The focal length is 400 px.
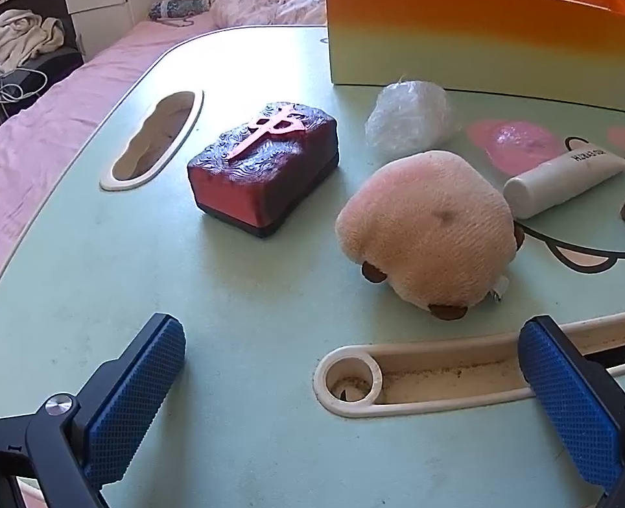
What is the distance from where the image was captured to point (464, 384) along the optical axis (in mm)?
108

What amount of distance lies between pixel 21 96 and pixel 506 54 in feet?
5.313

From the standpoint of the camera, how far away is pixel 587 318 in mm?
110

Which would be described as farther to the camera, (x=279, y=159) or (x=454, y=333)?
(x=279, y=159)

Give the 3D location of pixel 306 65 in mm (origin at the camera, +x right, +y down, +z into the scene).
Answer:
(-6, -133, 260)

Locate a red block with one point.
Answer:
(262, 172)

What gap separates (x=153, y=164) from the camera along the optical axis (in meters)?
0.197

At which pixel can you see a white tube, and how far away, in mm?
[561,178], 135 mm

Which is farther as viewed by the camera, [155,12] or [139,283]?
[155,12]

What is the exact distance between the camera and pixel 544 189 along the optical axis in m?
0.132

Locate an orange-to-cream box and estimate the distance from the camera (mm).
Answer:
(499,42), 184 mm

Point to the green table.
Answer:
(91, 292)

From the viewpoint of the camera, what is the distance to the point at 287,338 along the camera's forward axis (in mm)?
122

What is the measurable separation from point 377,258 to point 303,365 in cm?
3.8

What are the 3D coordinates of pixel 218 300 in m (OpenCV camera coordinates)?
(-0.032, 0.016, 0.134)

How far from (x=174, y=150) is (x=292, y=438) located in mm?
158

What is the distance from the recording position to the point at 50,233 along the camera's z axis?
0.541 ft

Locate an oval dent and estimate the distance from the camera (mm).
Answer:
[155, 136], 216 mm

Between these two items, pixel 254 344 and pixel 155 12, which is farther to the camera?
pixel 155 12

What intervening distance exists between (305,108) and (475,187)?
8.4 cm

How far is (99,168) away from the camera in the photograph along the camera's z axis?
19.7cm

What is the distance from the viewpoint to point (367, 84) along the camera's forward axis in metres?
0.229

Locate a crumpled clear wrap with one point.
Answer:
(412, 113)
